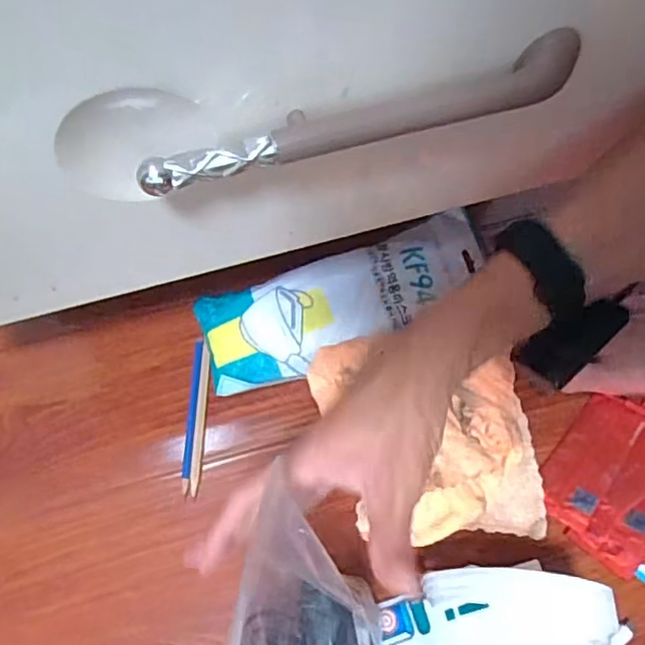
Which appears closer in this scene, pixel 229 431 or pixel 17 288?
pixel 17 288

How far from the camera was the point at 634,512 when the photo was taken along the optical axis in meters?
0.43

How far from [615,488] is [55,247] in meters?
0.41

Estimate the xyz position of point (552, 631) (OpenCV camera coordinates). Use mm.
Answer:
(135, 181, 354)

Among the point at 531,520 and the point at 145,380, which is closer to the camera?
the point at 531,520

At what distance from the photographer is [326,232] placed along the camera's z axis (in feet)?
1.23

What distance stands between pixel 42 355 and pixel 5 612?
0.20 metres

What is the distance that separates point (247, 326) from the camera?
0.50m

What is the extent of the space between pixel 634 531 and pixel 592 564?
40 mm

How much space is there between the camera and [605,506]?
0.44 metres

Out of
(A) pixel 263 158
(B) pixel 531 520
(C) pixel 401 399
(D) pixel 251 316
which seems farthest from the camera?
(D) pixel 251 316

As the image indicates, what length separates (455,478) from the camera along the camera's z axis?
0.43 meters

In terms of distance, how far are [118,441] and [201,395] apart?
0.07 m

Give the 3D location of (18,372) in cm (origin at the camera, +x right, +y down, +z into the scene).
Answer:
(-25.4, 4.1, 50.4)

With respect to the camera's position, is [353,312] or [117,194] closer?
[117,194]

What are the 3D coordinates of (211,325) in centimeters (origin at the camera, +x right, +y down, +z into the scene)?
(-9.3, 0.2, 50.6)

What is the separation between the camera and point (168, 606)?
0.43 meters

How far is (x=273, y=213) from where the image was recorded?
34.4cm

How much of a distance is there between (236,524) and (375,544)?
0.08m

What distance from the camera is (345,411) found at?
1.093ft

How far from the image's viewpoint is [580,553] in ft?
1.45

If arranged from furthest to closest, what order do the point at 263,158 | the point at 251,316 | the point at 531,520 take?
1. the point at 251,316
2. the point at 531,520
3. the point at 263,158

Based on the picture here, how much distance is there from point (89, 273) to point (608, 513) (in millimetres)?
389
